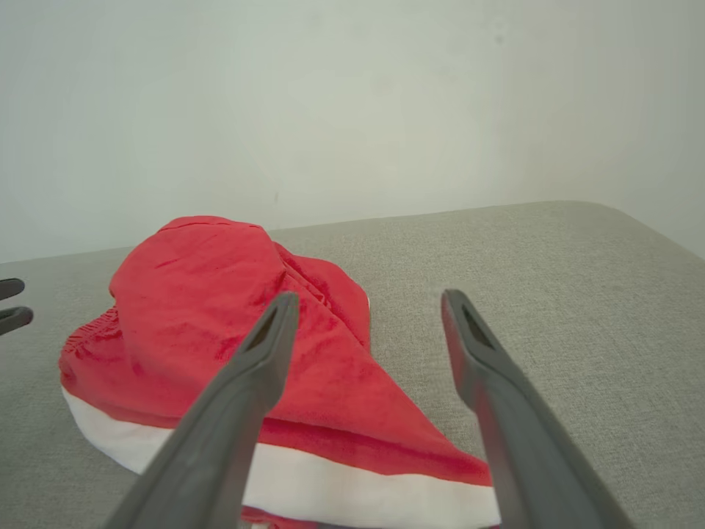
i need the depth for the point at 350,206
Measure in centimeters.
approx. 64.7 cm
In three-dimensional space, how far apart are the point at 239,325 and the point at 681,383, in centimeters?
approx. 27.3 cm
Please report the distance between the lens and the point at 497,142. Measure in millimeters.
approx. 583 mm
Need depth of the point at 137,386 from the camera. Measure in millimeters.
approx. 213 mm
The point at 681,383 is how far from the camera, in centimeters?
approx. 20.6 cm
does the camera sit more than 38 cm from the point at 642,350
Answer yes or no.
no
